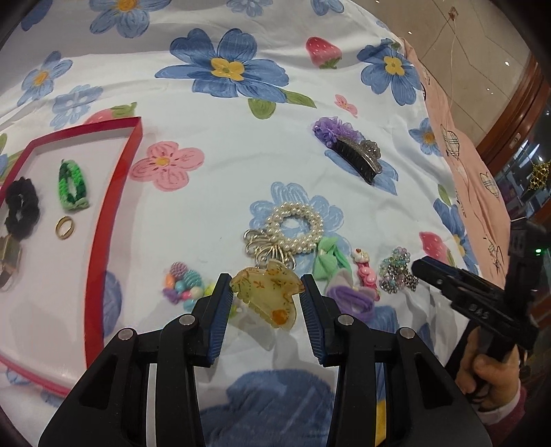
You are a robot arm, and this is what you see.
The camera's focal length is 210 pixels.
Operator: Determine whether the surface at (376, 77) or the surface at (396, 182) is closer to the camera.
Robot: surface at (396, 182)
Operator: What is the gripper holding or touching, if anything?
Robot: It is holding a shiny, golden-yellow item between its dark fingers.
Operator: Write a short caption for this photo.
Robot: Small accessories are scattered on a floral cloth beside a tray with a red rim.
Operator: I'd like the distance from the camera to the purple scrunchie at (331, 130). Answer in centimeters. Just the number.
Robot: 31.7
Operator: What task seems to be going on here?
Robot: Sorting hair accessories and jewelry
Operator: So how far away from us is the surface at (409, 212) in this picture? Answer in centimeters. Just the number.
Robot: 29.7
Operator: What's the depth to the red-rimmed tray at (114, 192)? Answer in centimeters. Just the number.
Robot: 15.3
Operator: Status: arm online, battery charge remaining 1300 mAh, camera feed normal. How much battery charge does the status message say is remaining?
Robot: The status message says 1300 mAh of charge is remaining.
